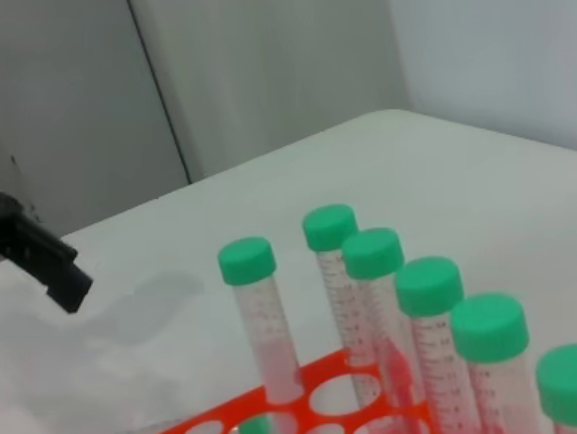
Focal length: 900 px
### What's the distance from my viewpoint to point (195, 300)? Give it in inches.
23.3 in

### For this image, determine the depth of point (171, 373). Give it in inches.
20.2 in

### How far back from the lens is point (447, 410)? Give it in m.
0.299 m

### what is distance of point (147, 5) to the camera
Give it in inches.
71.8 in

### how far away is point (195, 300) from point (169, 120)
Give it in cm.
144.2 cm

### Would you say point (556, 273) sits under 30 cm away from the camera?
no

